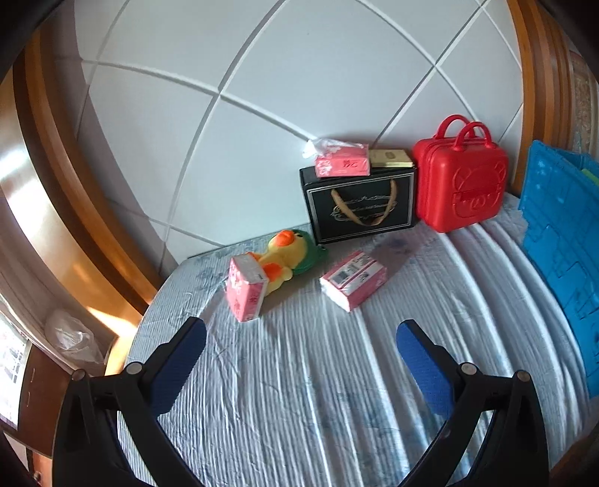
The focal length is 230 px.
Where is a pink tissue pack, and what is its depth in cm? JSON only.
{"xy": [356, 276], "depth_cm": 43.3}
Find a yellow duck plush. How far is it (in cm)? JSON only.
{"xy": [292, 252], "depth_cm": 49.1}
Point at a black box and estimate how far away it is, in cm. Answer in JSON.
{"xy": [367, 195], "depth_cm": 50.6}
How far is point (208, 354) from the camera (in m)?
0.428
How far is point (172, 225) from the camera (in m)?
0.632
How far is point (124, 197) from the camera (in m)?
0.539
